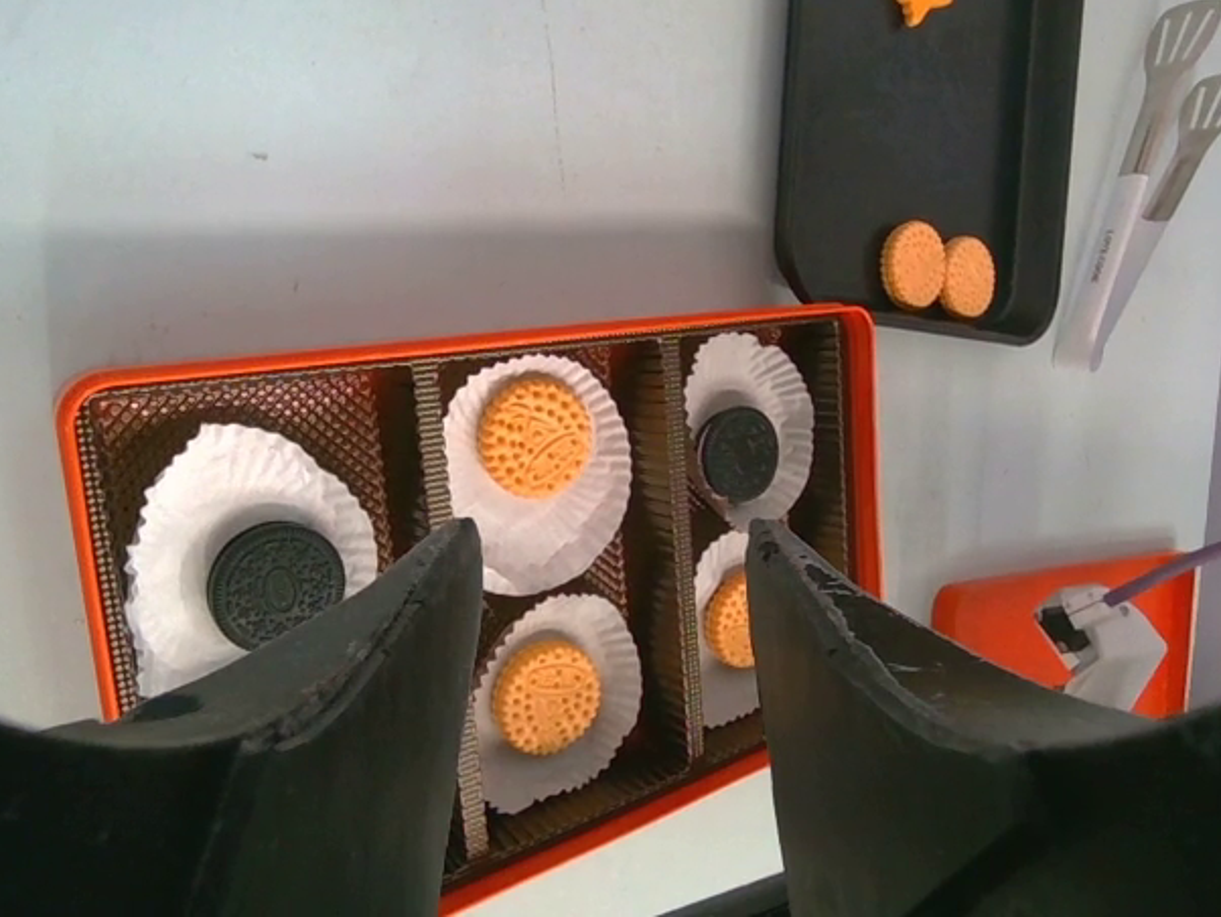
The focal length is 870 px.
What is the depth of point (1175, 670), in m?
0.74
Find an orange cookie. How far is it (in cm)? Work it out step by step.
Location: (548, 682)
Edge pixels: (505, 738), (587, 657)
Apparent size = √((587 - 505)² + (738 - 657)²) = 115 px
Physical size ≈ 4.7 cm
Distance from the camera = focal length × physical size / apparent size = 870 × 4.7 / 115 = 35.6 cm
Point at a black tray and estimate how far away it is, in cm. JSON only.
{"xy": [929, 110], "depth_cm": 49.6}
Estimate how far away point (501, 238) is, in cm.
35.5
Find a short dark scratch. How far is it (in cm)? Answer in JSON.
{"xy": [548, 49], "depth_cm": 35.9}
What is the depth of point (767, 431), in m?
0.42
